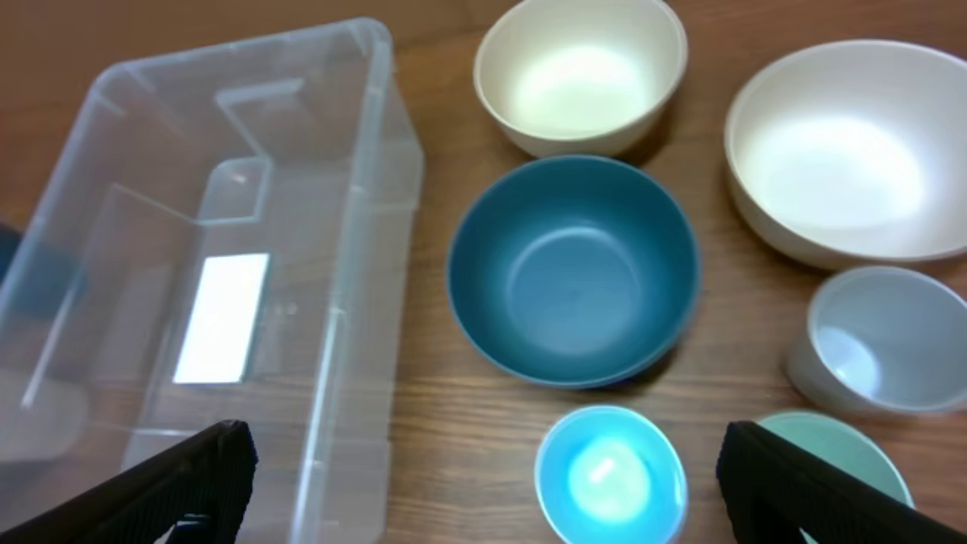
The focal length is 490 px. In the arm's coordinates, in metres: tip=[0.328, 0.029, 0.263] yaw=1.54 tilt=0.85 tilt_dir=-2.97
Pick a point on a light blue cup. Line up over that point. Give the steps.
Light blue cup: pixel (608, 472)
Where the gripper would land: (563, 471)
Error right in the picture ≈ 0.028 m
Error up in the picture ≈ 0.000 m
Picture right, in the arm's axes = (cos(yaw), sin(yaw)) = (cos(1.54), sin(1.54)) = (0.031, 1.000)
Picture up, in the arm's axes = (-sin(yaw), cos(yaw)) = (-1.000, 0.031)
Move = error right × picture right + error up × picture up = 0.028 × (0.031, 1.000) + 0.000 × (-1.000, 0.031) = (0.001, 0.028) m
Goal = tip + move = (0.328, 0.029) + (0.001, 0.028) = (0.329, 0.057) m
Length of the move = √(0.001² + 0.028²) = 0.028 m
Lined up to begin with (within 0.02 m)? 0.028 ≥ 0.02, so no
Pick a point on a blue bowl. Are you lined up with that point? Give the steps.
Blue bowl: pixel (574, 272)
Where the gripper would land: (563, 471)
Error right in the picture ≈ 0.015 m
Error up in the picture ≈ 0.148 m
Picture right, in the arm's axes = (cos(yaw), sin(yaw)) = (cos(1.54), sin(1.54)) = (0.031, 1.000)
Picture up, in the arm's axes = (-sin(yaw), cos(yaw)) = (-1.000, 0.031)
Move = error right × picture right + error up × picture up = 0.015 × (0.031, 1.000) + 0.148 × (-1.000, 0.031) = (-0.148, 0.020) m
Goal = tip + move = (0.328, 0.029) + (-0.148, 0.020) = (0.180, 0.049) m
Length of the move = √((-0.148)² + 0.020²) = 0.149 m
Lined up (within 0.02 m)? 0.149 ≥ 0.02, so no
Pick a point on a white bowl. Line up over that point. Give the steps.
White bowl: pixel (854, 144)
Where the gripper would land: (563, 471)
Error right in the picture ≈ 0.235 m
Error up in the picture ≈ 0.235 m
Picture right, in the arm's axes = (cos(yaw), sin(yaw)) = (cos(1.54), sin(1.54)) = (0.031, 1.000)
Picture up, in the arm's axes = (-sin(yaw), cos(yaw)) = (-1.000, 0.031)
Move = error right × picture right + error up × picture up = 0.235 × (0.031, 1.000) + 0.235 × (-1.000, 0.031) = (-0.228, 0.242) m
Goal = tip + move = (0.328, 0.029) + (-0.228, 0.242) = (0.100, 0.271) m
Length of the move = √((-0.228)² + 0.242²) = 0.332 m
Lined up to begin with (within 0.02 m)? 0.332 ≥ 0.02, so no
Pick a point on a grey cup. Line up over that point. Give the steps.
Grey cup: pixel (886, 340)
Where the gripper would land: (563, 471)
Error right in the picture ≈ 0.203 m
Error up in the picture ≈ 0.075 m
Picture right, in the arm's axes = (cos(yaw), sin(yaw)) = (cos(1.54), sin(1.54)) = (0.031, 1.000)
Picture up, in the arm's axes = (-sin(yaw), cos(yaw)) = (-1.000, 0.031)
Move = error right × picture right + error up × picture up = 0.203 × (0.031, 1.000) + 0.075 × (-1.000, 0.031) = (-0.069, 0.205) m
Goal = tip + move = (0.328, 0.029) + (-0.069, 0.205) = (0.259, 0.234) m
Length of the move = √((-0.069)² + 0.205²) = 0.216 m
Lined up to begin with (within 0.02 m)? 0.216 ≥ 0.02, so no
